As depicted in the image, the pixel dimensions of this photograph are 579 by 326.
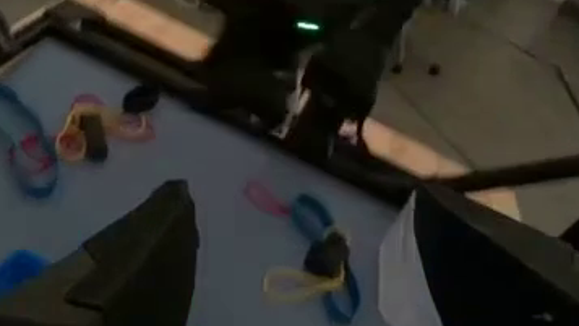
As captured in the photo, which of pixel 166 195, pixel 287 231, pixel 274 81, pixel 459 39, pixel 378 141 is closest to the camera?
pixel 166 195

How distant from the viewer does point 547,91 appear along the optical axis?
3.923 metres

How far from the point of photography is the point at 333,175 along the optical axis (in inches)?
27.18

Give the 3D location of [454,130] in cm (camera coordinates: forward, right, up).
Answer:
(284.1, 87.8, 17.7)

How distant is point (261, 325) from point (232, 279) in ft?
0.164

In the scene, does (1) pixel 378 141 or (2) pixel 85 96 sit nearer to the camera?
(2) pixel 85 96

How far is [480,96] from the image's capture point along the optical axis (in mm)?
3325

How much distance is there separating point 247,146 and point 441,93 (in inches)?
105.66

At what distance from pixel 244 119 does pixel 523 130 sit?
2940 mm

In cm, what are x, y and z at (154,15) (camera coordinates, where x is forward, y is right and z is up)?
(78.1, -20.7, 22.6)

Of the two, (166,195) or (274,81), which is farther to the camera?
(274,81)

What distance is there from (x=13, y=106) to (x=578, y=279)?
562 mm

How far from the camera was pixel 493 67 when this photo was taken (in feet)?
12.568

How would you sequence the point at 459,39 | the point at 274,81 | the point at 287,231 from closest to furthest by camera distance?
the point at 274,81
the point at 287,231
the point at 459,39

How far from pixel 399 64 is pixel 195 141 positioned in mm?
2724

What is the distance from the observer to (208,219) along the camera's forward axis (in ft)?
1.792

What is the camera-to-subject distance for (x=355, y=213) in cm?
65.7

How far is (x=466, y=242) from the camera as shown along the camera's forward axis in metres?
0.088

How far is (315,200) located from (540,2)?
5.641m

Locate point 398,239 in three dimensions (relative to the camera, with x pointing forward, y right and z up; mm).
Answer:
(592, 118, -82)

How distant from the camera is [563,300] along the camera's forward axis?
0.066 m

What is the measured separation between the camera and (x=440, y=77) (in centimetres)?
328.6

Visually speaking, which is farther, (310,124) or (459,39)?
(459,39)
